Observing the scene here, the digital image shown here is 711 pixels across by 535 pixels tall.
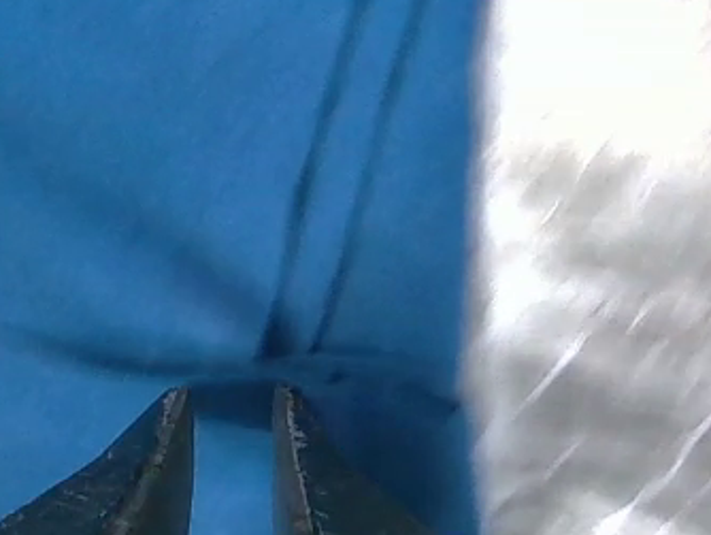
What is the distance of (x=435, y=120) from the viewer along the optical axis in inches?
5.35

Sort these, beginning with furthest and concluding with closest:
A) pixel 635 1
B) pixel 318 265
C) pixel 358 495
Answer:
pixel 318 265, pixel 635 1, pixel 358 495

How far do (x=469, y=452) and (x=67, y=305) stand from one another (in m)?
0.088

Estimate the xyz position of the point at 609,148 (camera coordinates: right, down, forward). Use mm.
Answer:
(37, -18, 130)

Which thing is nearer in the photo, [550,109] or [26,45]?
[550,109]

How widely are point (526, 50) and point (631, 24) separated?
1.5cm

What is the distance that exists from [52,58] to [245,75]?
0.042 m

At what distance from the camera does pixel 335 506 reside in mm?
92

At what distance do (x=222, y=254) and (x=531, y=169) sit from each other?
0.058 m

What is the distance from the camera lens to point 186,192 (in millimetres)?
156

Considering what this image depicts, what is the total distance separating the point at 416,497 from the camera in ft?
0.525

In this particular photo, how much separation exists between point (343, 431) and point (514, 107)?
6.7 centimetres

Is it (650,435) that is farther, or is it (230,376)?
(230,376)

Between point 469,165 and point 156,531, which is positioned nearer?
point 156,531

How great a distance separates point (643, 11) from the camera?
0.123m

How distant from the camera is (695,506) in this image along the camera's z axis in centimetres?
14.3

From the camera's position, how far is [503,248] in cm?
14.1

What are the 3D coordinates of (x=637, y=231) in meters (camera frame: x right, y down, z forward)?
(0.042, -0.005, 0.132)

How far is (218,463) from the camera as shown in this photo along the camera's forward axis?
171 millimetres

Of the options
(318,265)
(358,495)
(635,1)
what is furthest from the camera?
(318,265)

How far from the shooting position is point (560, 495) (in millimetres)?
152

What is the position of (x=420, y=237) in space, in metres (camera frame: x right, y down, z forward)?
(0.010, -0.005, 0.143)

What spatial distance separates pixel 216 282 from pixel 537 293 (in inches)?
2.33
